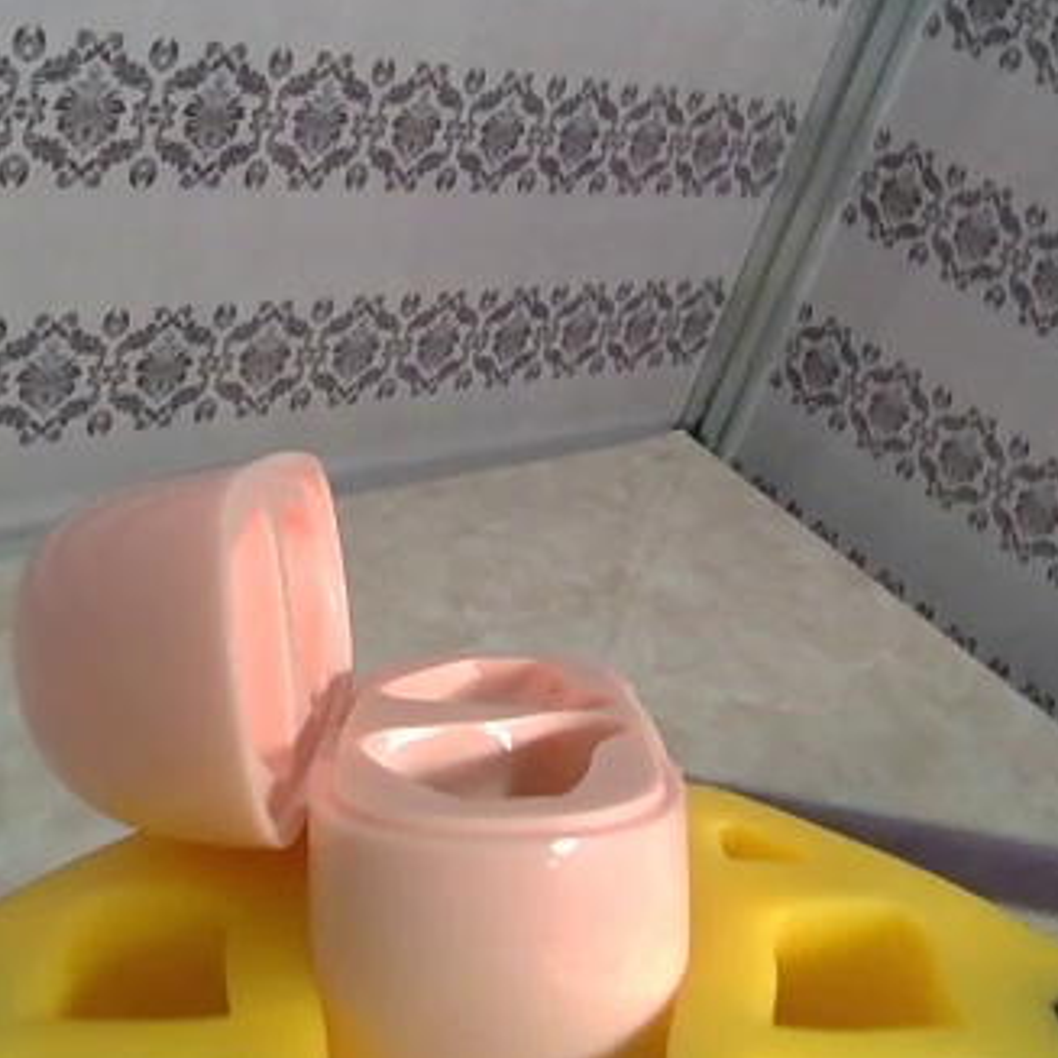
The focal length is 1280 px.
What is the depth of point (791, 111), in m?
0.850
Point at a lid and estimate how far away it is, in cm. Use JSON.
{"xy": [182, 635], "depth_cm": 6.7}
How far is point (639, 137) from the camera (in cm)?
77.0
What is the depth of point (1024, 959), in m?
0.065
